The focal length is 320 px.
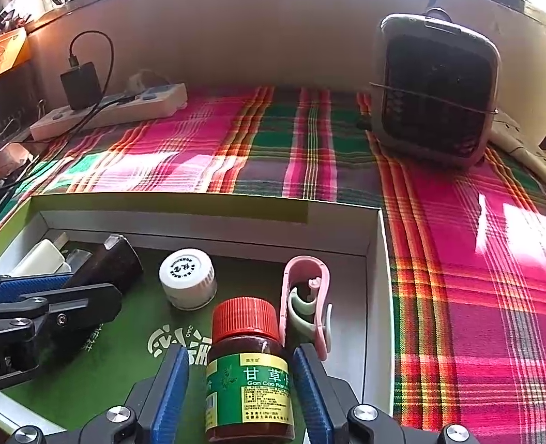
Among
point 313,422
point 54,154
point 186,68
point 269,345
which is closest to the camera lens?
point 313,422

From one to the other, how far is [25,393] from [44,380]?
0.049 ft

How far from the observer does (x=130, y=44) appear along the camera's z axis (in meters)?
0.435

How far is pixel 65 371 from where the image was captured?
0.403 feet

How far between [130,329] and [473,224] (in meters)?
0.241

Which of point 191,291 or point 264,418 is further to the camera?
point 191,291

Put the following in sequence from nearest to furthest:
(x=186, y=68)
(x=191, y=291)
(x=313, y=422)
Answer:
(x=313, y=422) → (x=191, y=291) → (x=186, y=68)

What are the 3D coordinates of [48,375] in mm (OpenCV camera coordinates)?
(-116, 76, 120)

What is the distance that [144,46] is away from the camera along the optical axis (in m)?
0.436

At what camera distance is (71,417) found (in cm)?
10.5

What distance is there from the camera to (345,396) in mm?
80

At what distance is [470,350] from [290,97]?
36.7 centimetres

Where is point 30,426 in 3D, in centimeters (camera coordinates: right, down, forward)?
(-6.2, 5.0, 5.1)

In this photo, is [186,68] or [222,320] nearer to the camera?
[222,320]

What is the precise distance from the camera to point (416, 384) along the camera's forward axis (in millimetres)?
121

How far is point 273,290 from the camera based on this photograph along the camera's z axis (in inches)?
6.38

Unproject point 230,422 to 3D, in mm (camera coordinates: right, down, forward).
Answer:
(-12, 62, 85)

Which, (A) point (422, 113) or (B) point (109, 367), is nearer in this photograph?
(B) point (109, 367)

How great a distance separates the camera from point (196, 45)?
1.407ft

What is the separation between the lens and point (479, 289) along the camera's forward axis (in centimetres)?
16.2

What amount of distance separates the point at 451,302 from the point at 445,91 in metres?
0.179

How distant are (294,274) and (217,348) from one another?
5.6 centimetres

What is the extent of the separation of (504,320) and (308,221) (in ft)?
0.431
